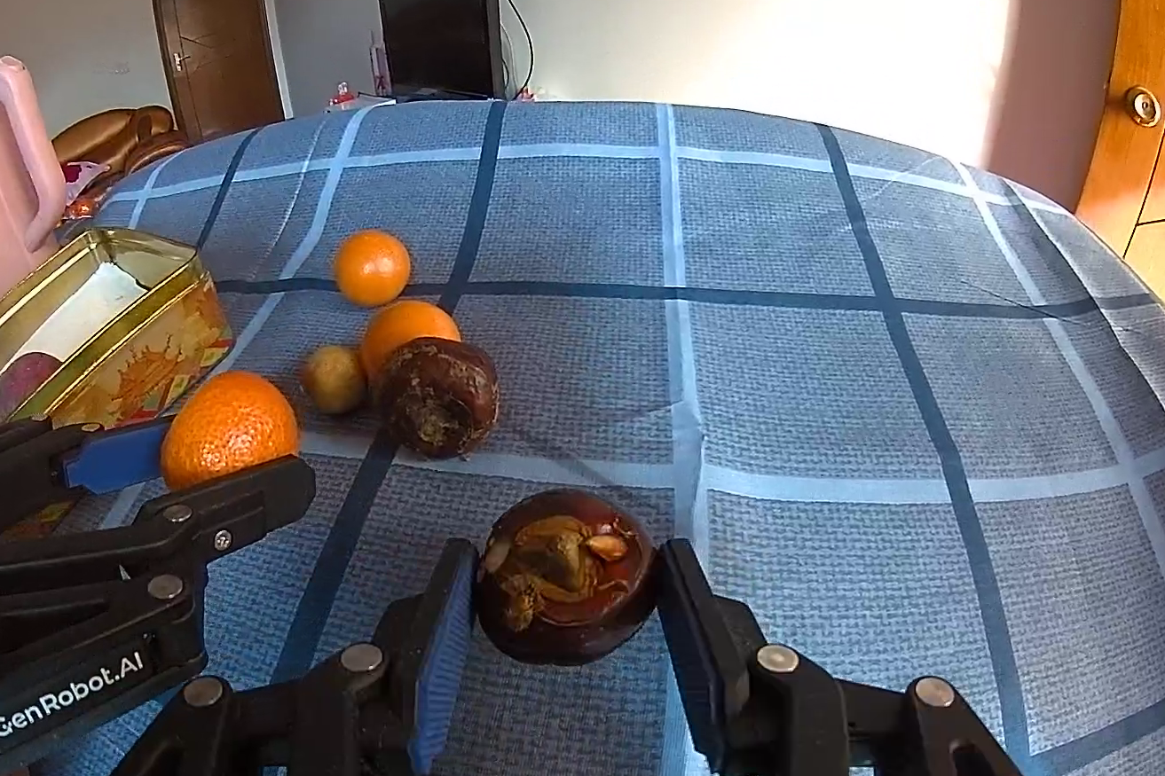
Which way, left or right, should the robot turn its wrist to bring the small tan fruit at x=333, y=376 to the middle of the picture? left
If the robot exchanged the positions of the dark brown fruit at x=436, y=392 and the big orange at x=234, y=424, would the dark brown fruit at x=436, y=392 appear on the left or right of the big orange at x=234, y=424? left
From which side should air be blown at the small tan fruit at x=333, y=376 to move it away from the photo's middle, right or left? right
If the arm on the image's left takes whichever of the two is further left, which does it take, the big orange at x=234, y=424 or the dark brown fruit at x=436, y=392? the big orange
